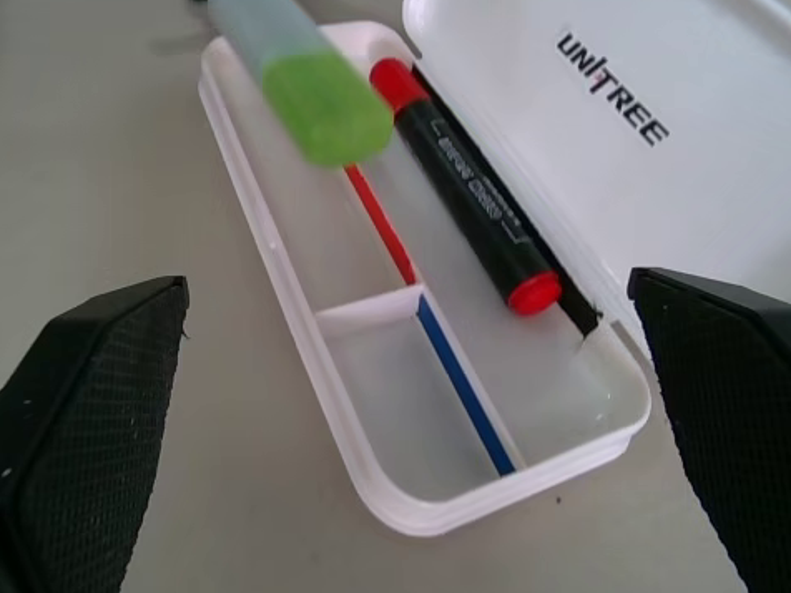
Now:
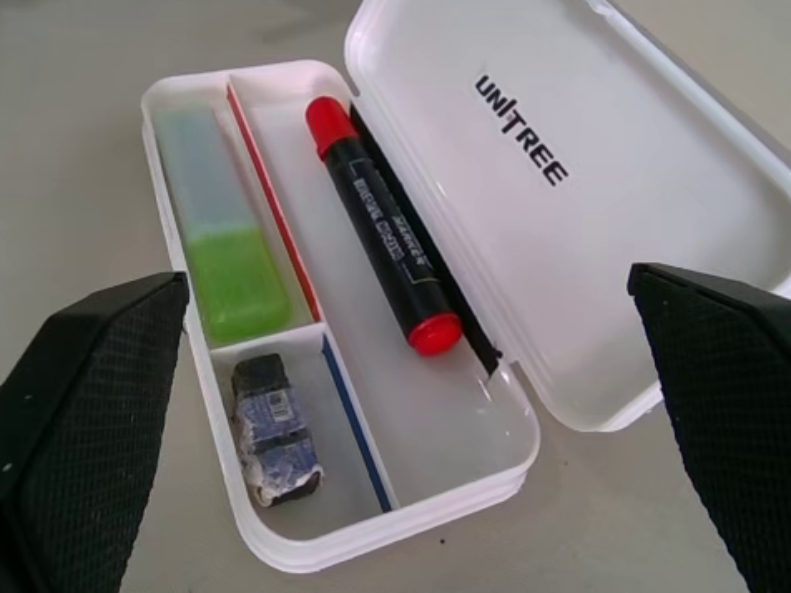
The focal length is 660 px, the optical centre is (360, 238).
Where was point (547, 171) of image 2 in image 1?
[644, 131]
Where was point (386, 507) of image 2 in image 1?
[505, 469]
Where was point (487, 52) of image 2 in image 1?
[570, 10]
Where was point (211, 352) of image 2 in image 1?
[316, 315]
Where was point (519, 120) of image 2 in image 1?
[610, 79]
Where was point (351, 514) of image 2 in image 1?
[469, 476]
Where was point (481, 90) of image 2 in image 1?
[564, 49]
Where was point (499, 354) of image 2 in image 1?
[599, 314]
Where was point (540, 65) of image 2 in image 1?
[635, 22]
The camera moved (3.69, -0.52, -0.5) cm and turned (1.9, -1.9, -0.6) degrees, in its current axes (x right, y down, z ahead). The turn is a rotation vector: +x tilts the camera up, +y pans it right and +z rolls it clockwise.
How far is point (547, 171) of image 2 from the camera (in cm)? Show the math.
Match in image 1: (644, 131)
Lens distortion: small
With the camera's turn undone = (644, 131) rotated by (-1.9, 1.9, 0.6) degrees = (670, 155)
Parallax in x = 670 - 547 = 123 px
Pixels from centre = 670 - 360 = 310 px
Depth = (focal length * move right - pixels from centre * move ahead) / parallax = (660 * 3.69 - 310 * (-0.5)) / 123 = (2435.4 - (-155)) / 123 = 2590.4 / 123 = 21.1 cm
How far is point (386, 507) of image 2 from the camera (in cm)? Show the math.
Match in image 1: (505, 469)
Lens distortion: small
With the camera's turn undone = (505, 469) rotated by (-1.9, 1.9, 0.6) degrees = (527, 497)
Parallax in x = 527 - 386 = 141 px
Pixels from centre = 527 - 360 = 167 px
Depth = (focal length * move right - pixels from centre * move ahead) / parallax = (660 * 3.69 - 167 * (-0.5)) / 141 = (2435.4 - (-83.5)) / 141 = 2518.9 / 141 = 17.9 cm
